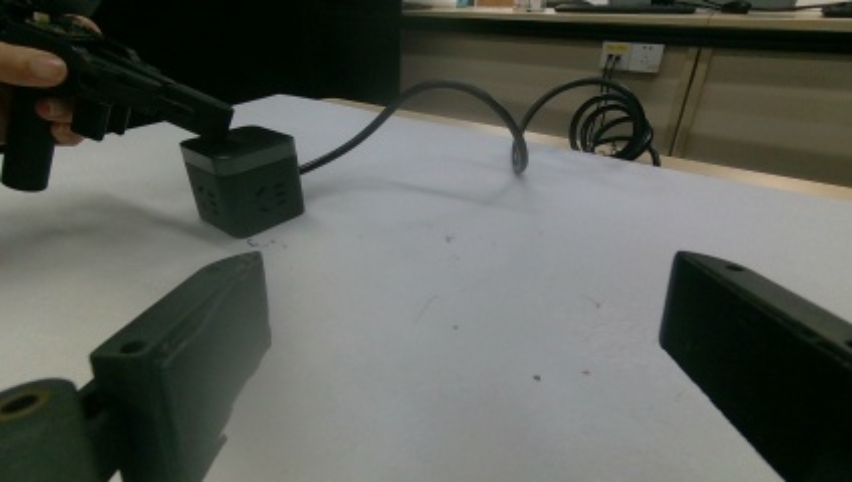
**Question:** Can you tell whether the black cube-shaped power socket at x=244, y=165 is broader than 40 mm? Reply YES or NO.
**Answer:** YES

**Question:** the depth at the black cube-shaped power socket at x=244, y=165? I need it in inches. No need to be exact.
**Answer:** 11 in

